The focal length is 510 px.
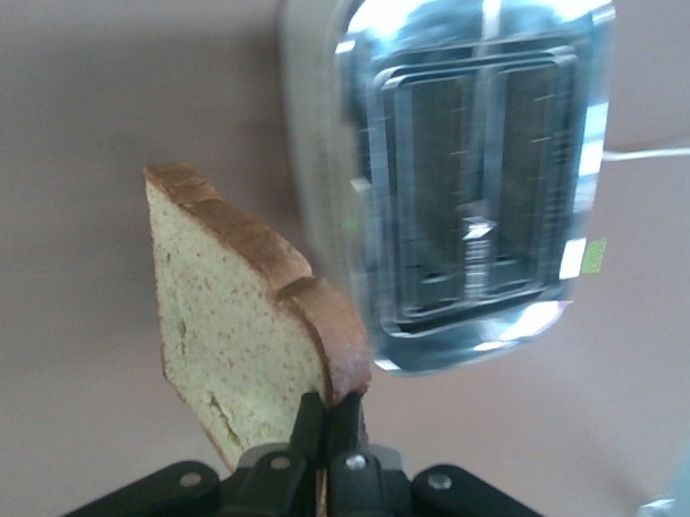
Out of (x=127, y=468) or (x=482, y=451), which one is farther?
(x=482, y=451)

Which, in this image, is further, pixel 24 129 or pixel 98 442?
pixel 98 442

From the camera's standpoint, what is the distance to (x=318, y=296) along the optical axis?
159 millimetres

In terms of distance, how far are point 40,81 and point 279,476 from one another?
360 mm

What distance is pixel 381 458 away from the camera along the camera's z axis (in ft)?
0.423

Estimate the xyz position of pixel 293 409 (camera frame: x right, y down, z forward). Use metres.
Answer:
(-0.016, 0.048, 0.167)

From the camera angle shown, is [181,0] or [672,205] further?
[672,205]

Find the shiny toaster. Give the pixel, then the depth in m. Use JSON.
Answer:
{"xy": [470, 144], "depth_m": 0.273}

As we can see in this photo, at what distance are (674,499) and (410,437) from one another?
0.640 metres

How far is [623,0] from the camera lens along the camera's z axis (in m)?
0.444

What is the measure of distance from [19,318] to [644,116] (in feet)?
2.035

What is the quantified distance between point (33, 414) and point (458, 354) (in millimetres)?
396

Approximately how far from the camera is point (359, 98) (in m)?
0.243

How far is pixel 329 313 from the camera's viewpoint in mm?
155

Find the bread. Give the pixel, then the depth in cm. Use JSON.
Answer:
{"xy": [239, 323], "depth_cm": 18.6}

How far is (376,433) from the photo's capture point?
0.618m

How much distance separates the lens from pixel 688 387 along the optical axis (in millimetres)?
761

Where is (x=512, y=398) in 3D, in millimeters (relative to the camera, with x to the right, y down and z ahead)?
(218, 182, 659)

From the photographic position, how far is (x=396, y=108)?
0.821 ft
